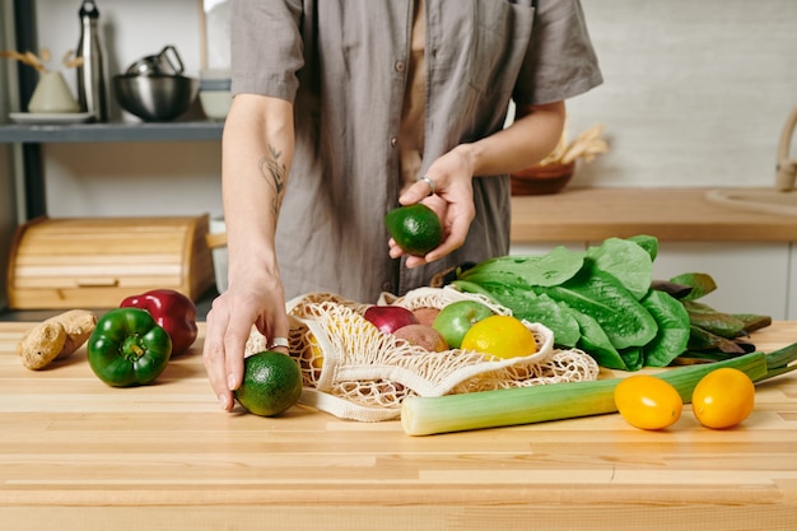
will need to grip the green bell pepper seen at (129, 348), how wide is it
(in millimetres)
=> 84 mm
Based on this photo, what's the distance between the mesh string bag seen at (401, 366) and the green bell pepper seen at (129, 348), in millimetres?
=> 283 mm
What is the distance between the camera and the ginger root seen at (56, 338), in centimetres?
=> 156.4 cm
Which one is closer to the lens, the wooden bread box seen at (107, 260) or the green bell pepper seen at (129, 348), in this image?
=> The green bell pepper
